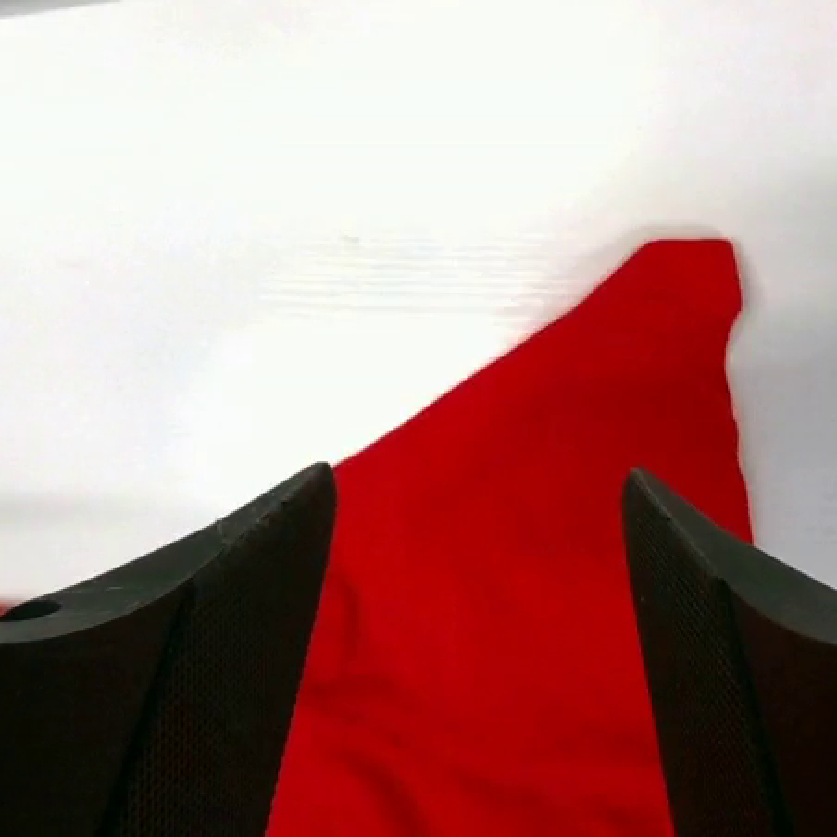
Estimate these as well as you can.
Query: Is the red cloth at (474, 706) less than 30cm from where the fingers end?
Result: Yep.
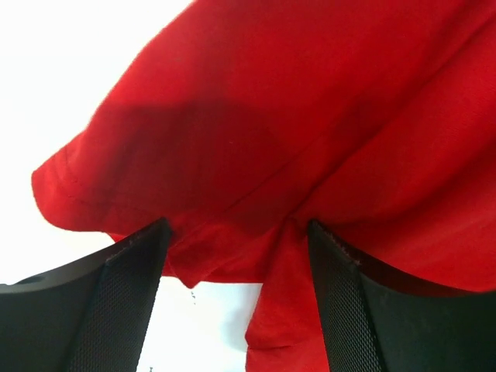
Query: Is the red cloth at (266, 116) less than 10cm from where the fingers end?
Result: Yep.
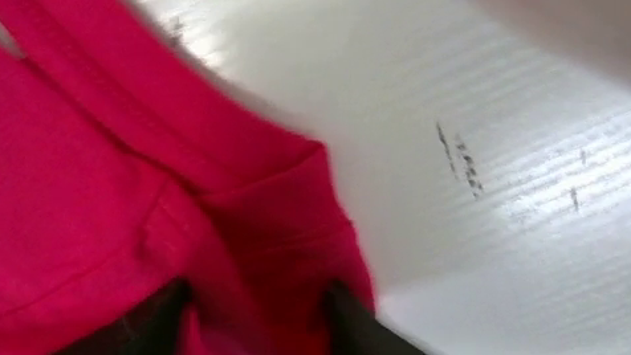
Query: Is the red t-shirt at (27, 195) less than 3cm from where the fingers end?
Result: Nope.
